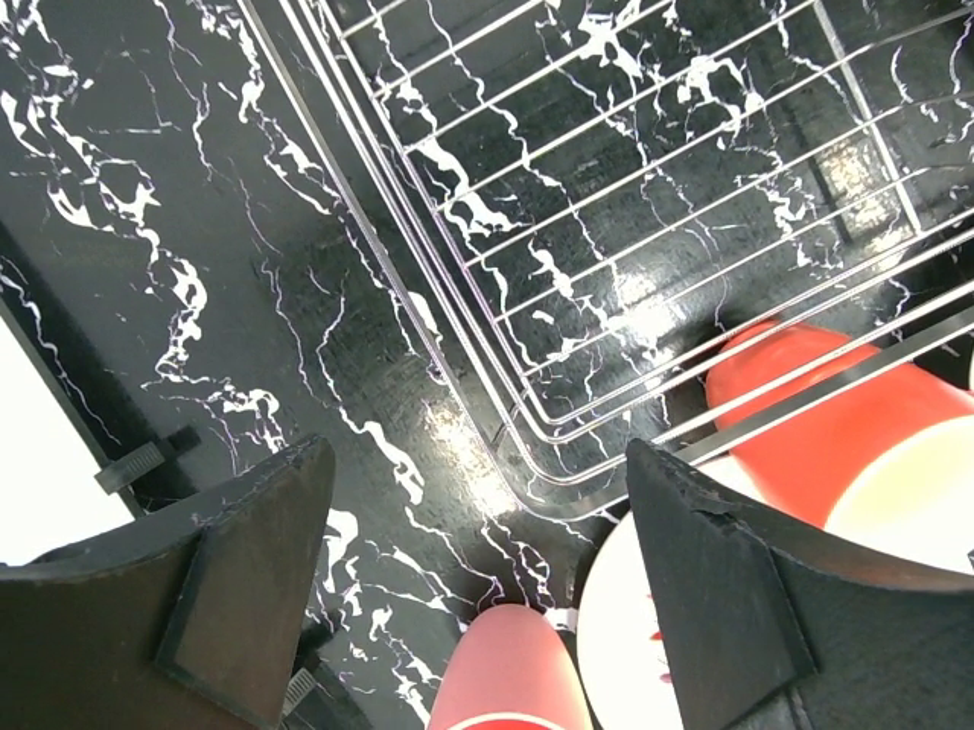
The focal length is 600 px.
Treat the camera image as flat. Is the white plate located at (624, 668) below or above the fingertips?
below
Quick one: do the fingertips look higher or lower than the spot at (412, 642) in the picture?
higher
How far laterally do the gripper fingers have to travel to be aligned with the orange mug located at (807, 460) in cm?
11.6 cm to the right
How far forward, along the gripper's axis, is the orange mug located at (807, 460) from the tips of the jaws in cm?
3.2 cm
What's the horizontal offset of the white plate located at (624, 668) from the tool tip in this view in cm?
7.7 cm to the right
